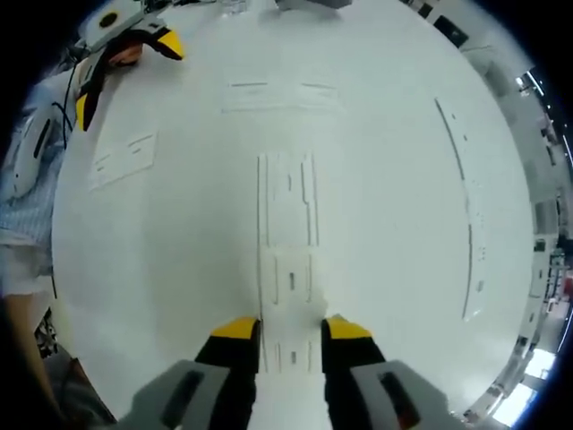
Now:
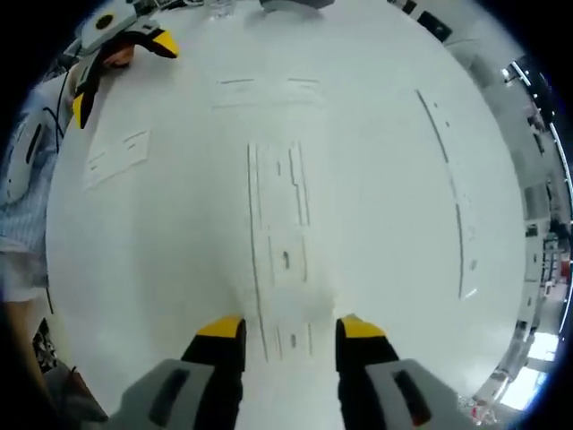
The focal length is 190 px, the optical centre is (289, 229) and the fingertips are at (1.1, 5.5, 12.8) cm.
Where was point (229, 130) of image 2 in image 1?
[239, 137]
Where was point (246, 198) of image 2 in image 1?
[255, 212]
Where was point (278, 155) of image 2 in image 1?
[290, 167]
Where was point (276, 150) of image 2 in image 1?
[287, 158]
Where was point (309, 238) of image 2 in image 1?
[316, 258]
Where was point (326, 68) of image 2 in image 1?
[342, 71]
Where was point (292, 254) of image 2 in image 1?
[298, 276]
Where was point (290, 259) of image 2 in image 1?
[296, 280]
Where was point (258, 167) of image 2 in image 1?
[267, 179]
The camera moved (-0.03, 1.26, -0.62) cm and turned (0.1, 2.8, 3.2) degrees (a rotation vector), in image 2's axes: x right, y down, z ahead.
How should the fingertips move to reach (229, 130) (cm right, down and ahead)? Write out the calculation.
Same point in image 1: (239, 137)
Lens distortion: too large to triangulate
Depth by eye ≈ 13.4 cm
Right of the camera ≈ -4.8 cm
Down from the camera ≈ -8.1 cm
Offset = (right, down, depth) − fingertips = (-4.8, -8.1, 13.4) − (1.1, 5.5, 12.8) = (-5.9, -13.6, 0.6) cm
Would closing now pinch that exact spot? no
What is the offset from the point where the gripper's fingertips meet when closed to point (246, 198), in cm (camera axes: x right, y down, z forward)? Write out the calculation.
Same point in image 1: (255, 212)
Lens distortion: too large to triangulate
Depth by eye ≈ 13.3 cm
Right of the camera = (x − centre x) × depth / focal length = (246 − 289) × 13.3 / 190 = -3.0 cm
Down from the camera = (y − centre y) × depth / focal length = (198 − 229) × 13.3 / 190 = -2.2 cm
Offset = (right, down, depth) − fingertips = (-3.0, -2.2, 13.3) − (1.1, 5.5, 12.8) = (-4.1, -7.7, 0.5) cm
Would closing now pinch that exact spot? no
